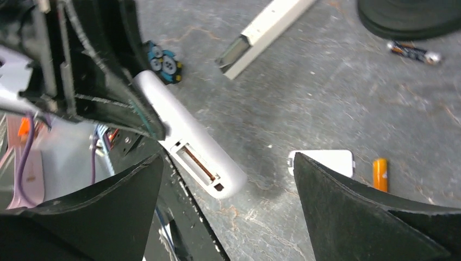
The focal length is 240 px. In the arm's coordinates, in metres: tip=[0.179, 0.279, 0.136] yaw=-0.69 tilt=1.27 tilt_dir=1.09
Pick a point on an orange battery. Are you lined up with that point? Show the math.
Orange battery: at (380, 163)
Spot straight below the gripper: (293, 178)
Error right in the picture ~ 0.081 m
Error up in the picture ~ 0.006 m
Picture right, in the arm's axes = (cos(yaw), sin(yaw)) = (cos(-0.69), sin(-0.69)) = (0.771, -0.637)
Picture up, in the arm's axes = (-sin(yaw), cos(yaw)) = (0.637, 0.771)
Move = error right * picture right + error up * picture up = 0.081 * (0.771, -0.637) + 0.006 * (0.637, 0.771) = (0.066, -0.047) m
Goal = tip + move = (0.179, 0.279) + (0.066, -0.047) = (0.245, 0.232) m
Length of the move = sqrt(0.066**2 + (-0.047)**2) = 0.081 m
Lined up (within 0.02 m)? 0.081 >= 0.02, so no
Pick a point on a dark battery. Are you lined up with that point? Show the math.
Dark battery: at (404, 50)
Spot straight below the gripper: (293, 178)
Error right in the picture ~ 0.118 m
Error up in the picture ~ 0.107 m
Picture right, in the arm's axes = (cos(yaw), sin(yaw)) = (cos(-0.69), sin(-0.69)) = (0.771, -0.637)
Picture up, in the arm's axes = (-sin(yaw), cos(yaw)) = (0.637, 0.771)
Move = error right * picture right + error up * picture up = 0.118 * (0.771, -0.637) + 0.107 * (0.637, 0.771) = (0.159, 0.007) m
Goal = tip + move = (0.179, 0.279) + (0.159, 0.007) = (0.338, 0.286) m
Length of the move = sqrt(0.159**2 + 0.007**2) = 0.159 m
Lined up (within 0.02 m)? 0.159 >= 0.02, so no
